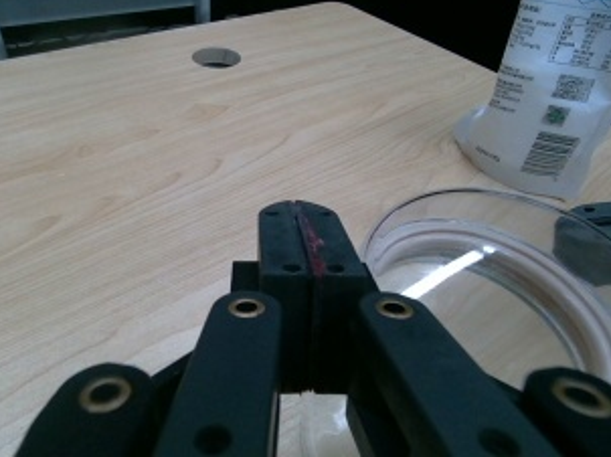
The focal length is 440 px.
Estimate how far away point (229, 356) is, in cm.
6.0
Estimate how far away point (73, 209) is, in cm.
27.4
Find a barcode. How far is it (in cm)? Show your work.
Pixel: (553, 148)
Opposite edges: (540, 174), (559, 136)
Apparent size = sqrt((559 - 540)**2 + (174 - 136)**2) = 42 px
True size ~ 2.8 cm
Distance from the camera = focal length * true size / apparent size = 440 * 2.8 / 42 = 29.3 cm
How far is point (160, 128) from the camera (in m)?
0.346
